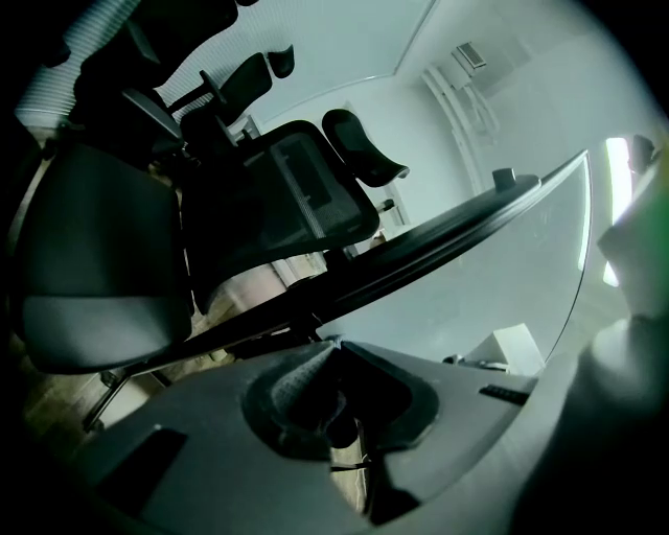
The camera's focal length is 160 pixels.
[INFO] camera range to the spot at pixel (274,391): 5.2 cm
[INFO] the spot at pixel (281,374) z-depth: 6.0 cm
[INFO] the spot at pixel (452,376) range from camera: 5.0 cm
[INFO] distance camera to the spot at pixel (415,396): 4.3 cm
